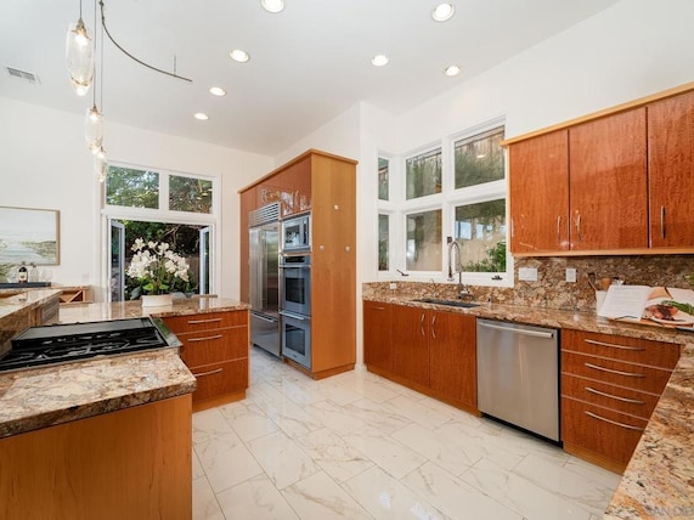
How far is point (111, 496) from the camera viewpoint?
2.87 ft

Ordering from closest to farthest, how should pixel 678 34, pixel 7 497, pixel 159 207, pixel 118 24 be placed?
pixel 7 497 → pixel 678 34 → pixel 118 24 → pixel 159 207

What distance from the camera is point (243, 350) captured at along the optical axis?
111 inches

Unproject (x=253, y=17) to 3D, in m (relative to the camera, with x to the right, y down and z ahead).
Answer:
(-0.72, -1.88, 2.42)

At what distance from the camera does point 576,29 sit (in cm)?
245

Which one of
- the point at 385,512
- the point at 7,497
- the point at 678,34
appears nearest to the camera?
the point at 7,497

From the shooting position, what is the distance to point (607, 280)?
7.16 feet

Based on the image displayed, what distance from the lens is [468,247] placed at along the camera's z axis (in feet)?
10.8

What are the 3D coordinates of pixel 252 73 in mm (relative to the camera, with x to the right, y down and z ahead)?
(-950, -1872, 3135)

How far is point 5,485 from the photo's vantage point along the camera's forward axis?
0.75 metres

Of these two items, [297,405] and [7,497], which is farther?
[297,405]

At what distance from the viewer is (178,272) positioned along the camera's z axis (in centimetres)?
273

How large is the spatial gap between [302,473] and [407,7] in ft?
10.7

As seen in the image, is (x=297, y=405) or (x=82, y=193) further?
(x=82, y=193)

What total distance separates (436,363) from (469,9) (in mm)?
2828

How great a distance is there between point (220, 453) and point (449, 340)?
1.89 metres

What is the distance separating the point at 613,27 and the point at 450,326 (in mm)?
2576

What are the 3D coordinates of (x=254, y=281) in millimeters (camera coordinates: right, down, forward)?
(-1338, 312, 4527)

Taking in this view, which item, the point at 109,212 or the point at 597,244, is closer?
the point at 597,244

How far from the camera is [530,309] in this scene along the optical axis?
98.5 inches

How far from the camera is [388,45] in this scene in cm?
271

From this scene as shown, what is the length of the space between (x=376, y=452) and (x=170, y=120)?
4515 mm

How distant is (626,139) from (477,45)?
1479 millimetres
